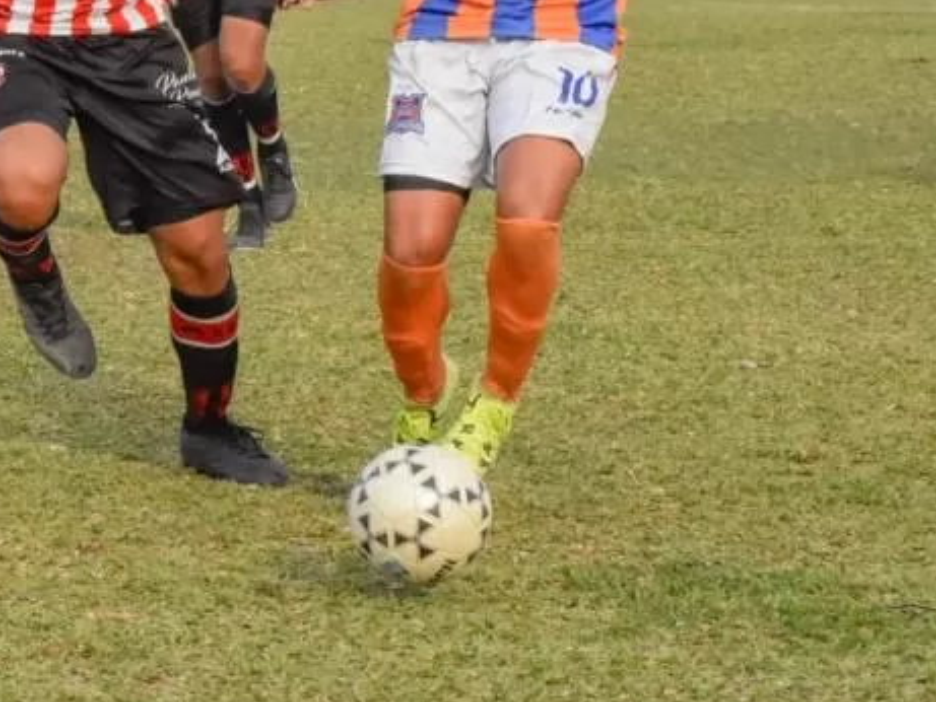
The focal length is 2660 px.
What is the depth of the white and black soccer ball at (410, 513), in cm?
502.3
